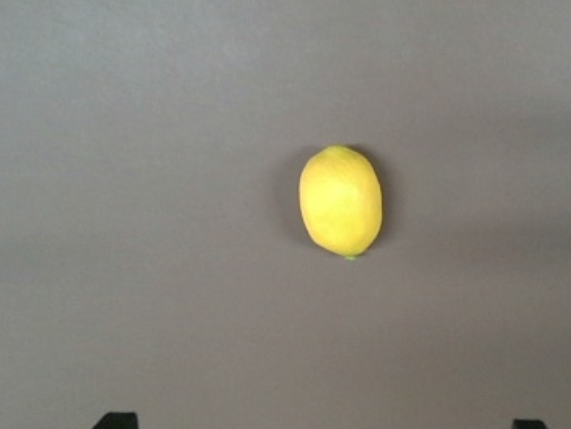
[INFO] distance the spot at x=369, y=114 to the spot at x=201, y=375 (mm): 270
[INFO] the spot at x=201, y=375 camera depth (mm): 569
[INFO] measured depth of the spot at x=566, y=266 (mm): 507
